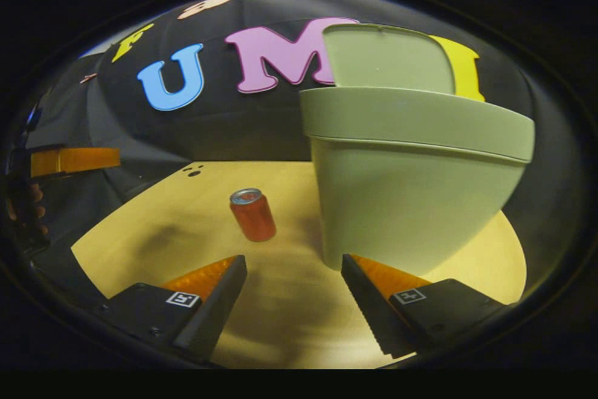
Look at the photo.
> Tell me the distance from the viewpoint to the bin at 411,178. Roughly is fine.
5 in.
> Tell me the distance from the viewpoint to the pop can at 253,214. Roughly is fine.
13 in.
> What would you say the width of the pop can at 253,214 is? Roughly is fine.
3 in.
